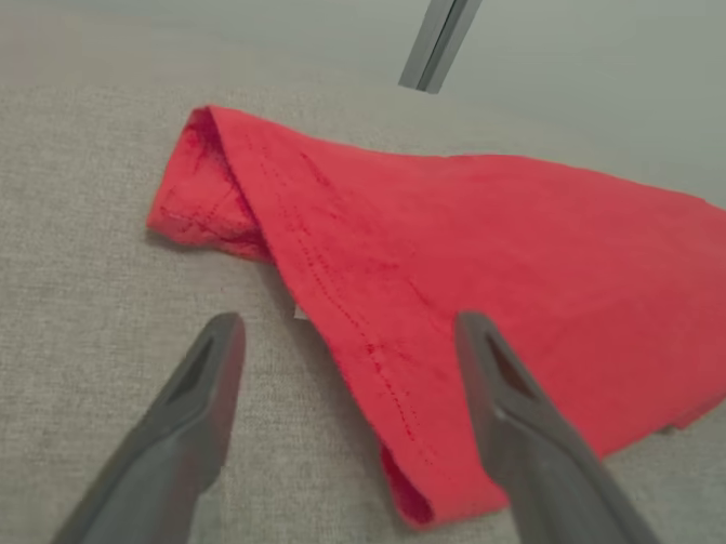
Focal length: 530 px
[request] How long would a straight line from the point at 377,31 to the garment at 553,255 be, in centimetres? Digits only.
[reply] 50.6
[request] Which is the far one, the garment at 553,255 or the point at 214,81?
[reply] point at 214,81
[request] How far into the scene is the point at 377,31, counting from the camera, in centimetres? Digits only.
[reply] 63.9
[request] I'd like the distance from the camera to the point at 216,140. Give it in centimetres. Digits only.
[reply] 22.4
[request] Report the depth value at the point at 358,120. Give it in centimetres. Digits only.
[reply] 31.5
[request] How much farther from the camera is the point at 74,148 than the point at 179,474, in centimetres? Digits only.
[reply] 13.8
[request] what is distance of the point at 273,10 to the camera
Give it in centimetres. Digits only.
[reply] 59.4
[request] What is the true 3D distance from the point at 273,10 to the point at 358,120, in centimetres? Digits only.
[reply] 36.1
